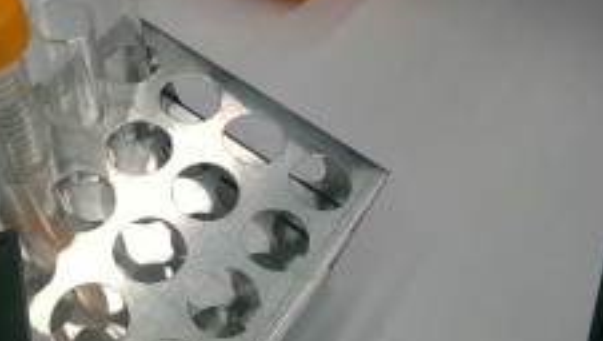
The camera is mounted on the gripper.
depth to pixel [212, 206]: 159 mm.
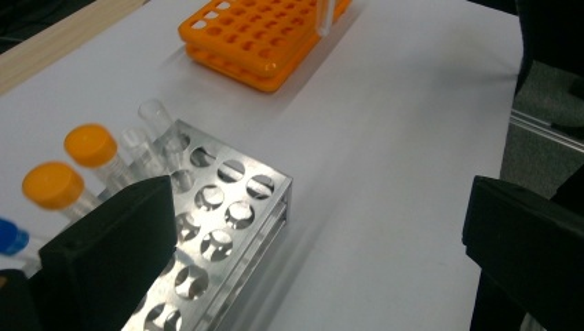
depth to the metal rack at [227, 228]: 182 mm.
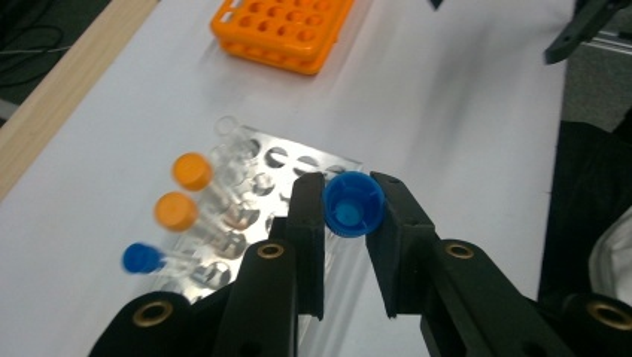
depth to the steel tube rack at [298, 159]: 242 mm.
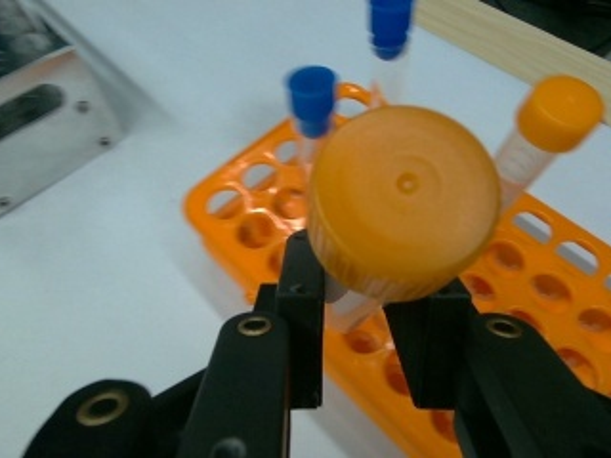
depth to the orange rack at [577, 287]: 173 mm.
